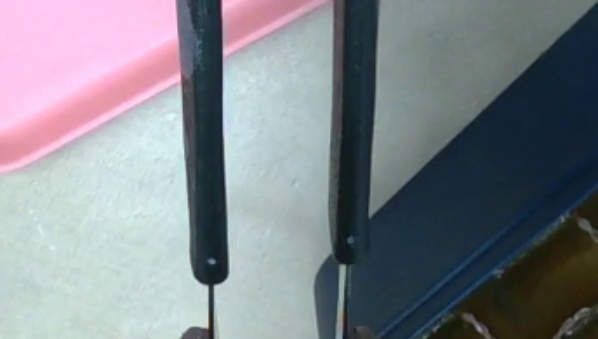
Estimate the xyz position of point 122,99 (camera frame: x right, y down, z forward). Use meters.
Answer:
(-0.049, -0.019, 0.213)

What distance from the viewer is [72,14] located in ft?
0.69

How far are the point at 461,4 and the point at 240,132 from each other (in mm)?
74

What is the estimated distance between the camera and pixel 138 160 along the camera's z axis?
0.777 feet

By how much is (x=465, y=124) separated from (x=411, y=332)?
0.232ft

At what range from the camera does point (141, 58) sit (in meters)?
0.22

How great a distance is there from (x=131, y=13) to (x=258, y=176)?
6.3 cm

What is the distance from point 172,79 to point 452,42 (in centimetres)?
8.1

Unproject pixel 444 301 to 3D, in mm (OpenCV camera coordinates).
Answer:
(39, 35, 199)

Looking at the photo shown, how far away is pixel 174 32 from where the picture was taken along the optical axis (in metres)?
0.21

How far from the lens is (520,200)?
19.5 centimetres

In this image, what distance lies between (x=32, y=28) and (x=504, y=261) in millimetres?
142

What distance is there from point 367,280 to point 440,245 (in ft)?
0.10

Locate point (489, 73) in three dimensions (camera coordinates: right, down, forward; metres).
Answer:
(0.056, -0.028, 0.230)

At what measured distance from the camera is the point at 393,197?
0.25 meters

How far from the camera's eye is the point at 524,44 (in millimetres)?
226

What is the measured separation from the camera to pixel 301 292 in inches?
10.51

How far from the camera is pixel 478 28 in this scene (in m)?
0.22
